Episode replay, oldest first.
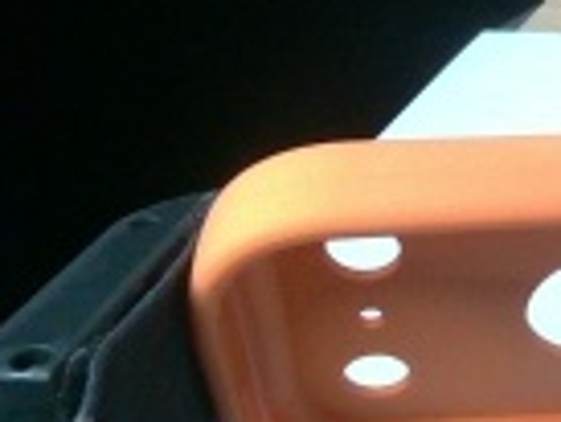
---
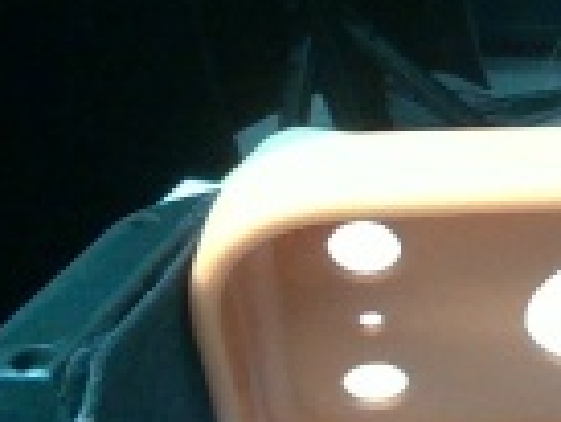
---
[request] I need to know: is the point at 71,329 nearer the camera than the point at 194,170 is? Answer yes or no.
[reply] yes
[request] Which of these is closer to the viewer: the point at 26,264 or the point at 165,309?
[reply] the point at 165,309
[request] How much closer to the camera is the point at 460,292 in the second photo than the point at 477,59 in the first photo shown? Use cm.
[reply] 51 cm
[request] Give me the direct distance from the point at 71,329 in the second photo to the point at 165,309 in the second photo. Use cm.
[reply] about 1 cm
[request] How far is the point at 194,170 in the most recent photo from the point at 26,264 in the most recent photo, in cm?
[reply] about 32 cm
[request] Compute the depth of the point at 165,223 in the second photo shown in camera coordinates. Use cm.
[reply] about 9 cm
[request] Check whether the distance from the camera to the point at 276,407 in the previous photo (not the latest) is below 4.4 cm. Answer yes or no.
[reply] no
